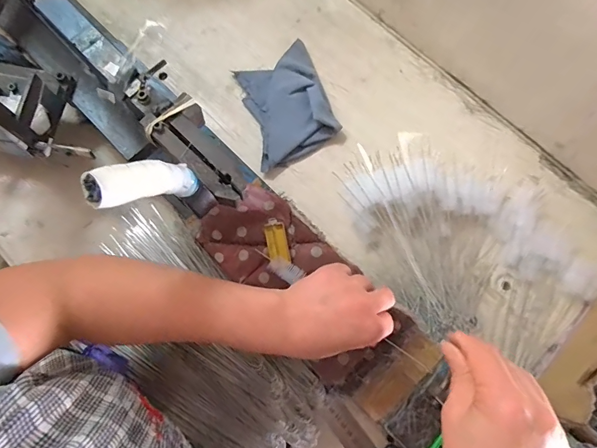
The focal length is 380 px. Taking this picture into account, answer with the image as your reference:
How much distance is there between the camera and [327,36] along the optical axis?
56.8cm

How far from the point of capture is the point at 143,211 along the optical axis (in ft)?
1.57

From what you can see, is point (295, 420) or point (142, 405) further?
point (295, 420)

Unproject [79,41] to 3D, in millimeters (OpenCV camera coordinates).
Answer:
(-211, -176, 347)

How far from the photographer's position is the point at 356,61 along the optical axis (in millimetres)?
565

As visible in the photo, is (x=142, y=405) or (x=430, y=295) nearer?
(x=142, y=405)

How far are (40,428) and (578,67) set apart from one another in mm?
607

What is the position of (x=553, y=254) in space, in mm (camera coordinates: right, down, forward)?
(312, 38, 504)

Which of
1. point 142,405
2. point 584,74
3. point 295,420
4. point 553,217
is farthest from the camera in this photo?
point 553,217

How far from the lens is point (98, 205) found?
0.23 meters

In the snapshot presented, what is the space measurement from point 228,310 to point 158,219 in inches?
8.85

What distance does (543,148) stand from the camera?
21.58 inches

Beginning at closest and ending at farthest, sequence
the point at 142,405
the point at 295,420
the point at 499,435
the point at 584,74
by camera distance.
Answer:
the point at 499,435 < the point at 142,405 < the point at 295,420 < the point at 584,74

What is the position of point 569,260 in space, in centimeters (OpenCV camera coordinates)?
(33.1, 4.4, 50.6)

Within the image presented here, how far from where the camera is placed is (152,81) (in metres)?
0.44

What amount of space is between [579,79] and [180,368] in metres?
0.56

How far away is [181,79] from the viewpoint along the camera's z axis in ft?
1.69

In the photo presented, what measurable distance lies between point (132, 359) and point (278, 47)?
45.9cm

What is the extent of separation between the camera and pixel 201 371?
417 mm

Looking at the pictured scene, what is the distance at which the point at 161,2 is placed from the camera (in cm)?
56.4

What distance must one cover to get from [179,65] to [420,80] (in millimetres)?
345

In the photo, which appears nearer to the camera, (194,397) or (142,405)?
(142,405)

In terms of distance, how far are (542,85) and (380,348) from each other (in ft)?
1.25
